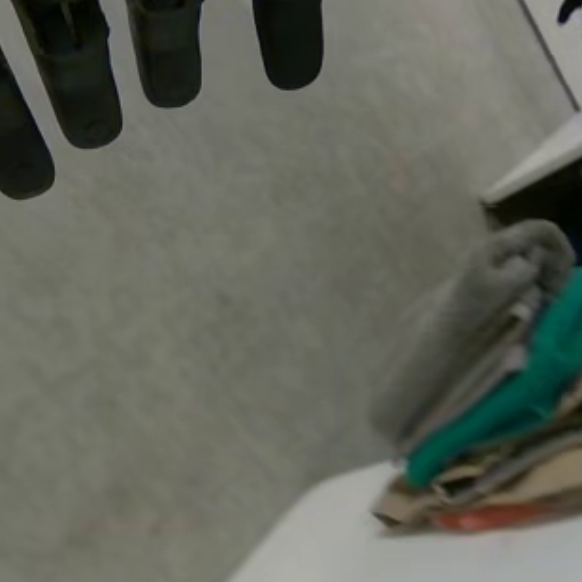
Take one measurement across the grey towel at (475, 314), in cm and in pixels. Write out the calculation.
Real span: about 22.5 cm
Edges: (371, 413), (562, 233)
Apparent span = sqrt((562 - 371)^2 + (413 - 233)^2) = 262 px
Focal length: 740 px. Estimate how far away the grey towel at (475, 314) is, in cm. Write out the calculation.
Distance from the camera = focal length * real span / apparent span = 740 * 22.5 / 262 = 63.5 cm
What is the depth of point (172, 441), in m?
0.876
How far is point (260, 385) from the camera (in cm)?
101.5
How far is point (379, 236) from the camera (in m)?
1.361
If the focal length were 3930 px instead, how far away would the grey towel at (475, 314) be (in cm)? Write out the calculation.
Distance from the camera = focal length * real span / apparent span = 3930 * 22.5 / 262 = 337.5 cm
